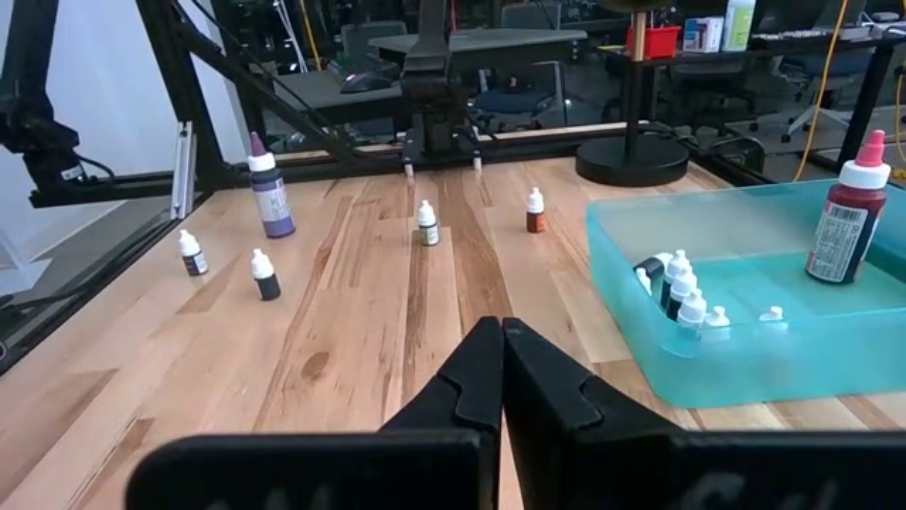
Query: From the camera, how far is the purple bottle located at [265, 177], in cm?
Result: Approximately 51.7 centimeters
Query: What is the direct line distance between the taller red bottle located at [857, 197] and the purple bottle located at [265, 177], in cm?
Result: Approximately 54.7 centimeters
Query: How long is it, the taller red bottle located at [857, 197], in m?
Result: Approximately 0.117 meters
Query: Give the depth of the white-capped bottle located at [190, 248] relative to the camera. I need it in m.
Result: Approximately 0.470 meters
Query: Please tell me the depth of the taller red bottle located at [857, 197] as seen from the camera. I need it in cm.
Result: Approximately 34.1 centimeters
